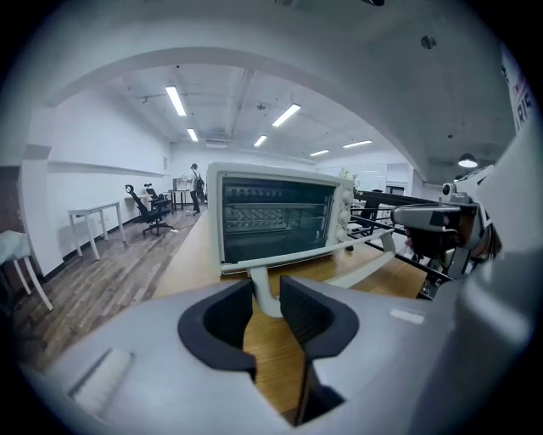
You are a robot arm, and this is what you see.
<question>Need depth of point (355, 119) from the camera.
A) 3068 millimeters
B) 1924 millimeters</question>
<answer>A</answer>
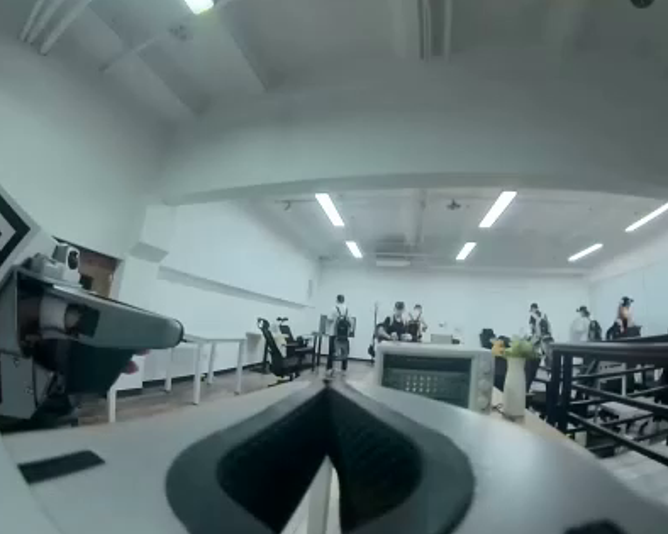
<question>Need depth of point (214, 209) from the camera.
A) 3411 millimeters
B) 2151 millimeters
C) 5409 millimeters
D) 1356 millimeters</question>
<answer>A</answer>
